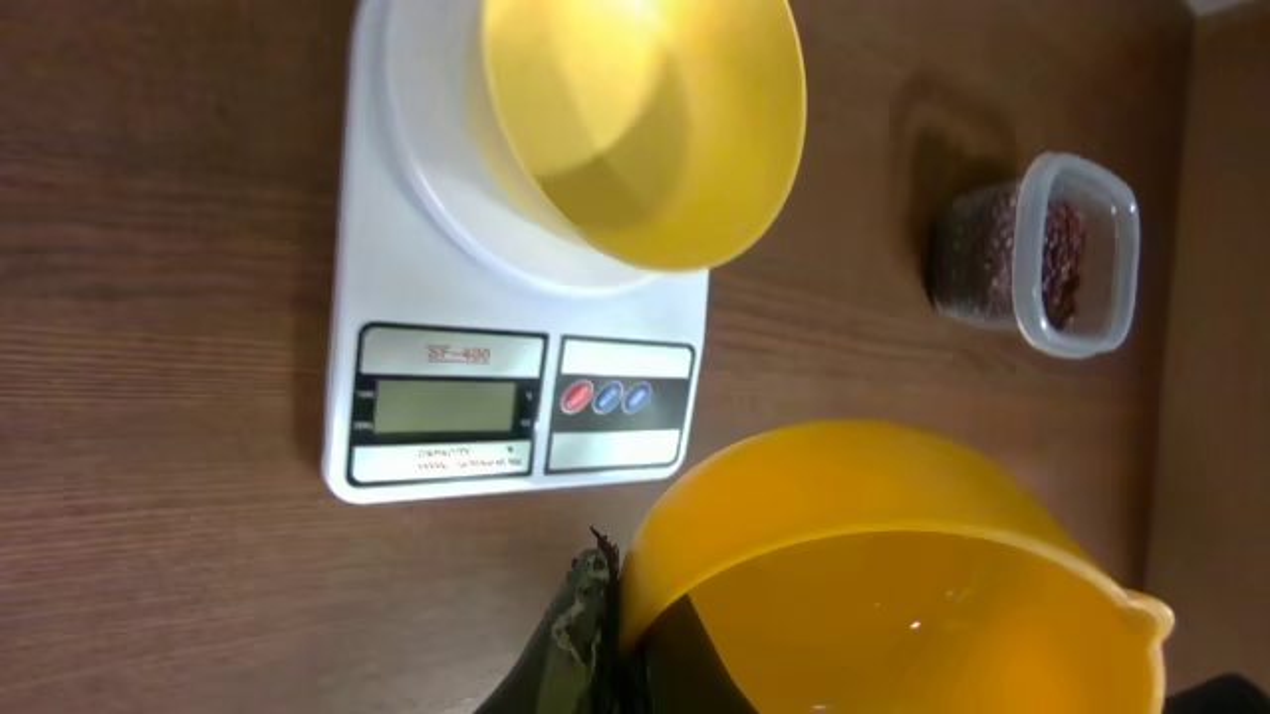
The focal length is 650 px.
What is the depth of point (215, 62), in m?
0.197
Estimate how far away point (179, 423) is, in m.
0.197
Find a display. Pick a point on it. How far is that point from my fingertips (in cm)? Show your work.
Where the fingertips would meet: pixel (629, 586), depth: about 9.5 cm
Display: pixel (421, 405), depth: about 22.1 cm
Ahead = object depth - fingertip depth = 22.1 - 9.5 = 12.6 cm
Right of the fingertips: about -7.3 cm
Down from the fingertips: about -1.8 cm
Total distance = sqrt(ahead^2 + right^2 + down^2) = sqrt(12.6^2 + (-7.3)^2 + (-1.8)^2) = 14.7 cm
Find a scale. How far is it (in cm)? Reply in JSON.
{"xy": [512, 367], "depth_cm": 23.8}
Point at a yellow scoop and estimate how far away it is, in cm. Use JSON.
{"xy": [884, 578], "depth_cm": 9.4}
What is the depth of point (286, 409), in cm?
21.4
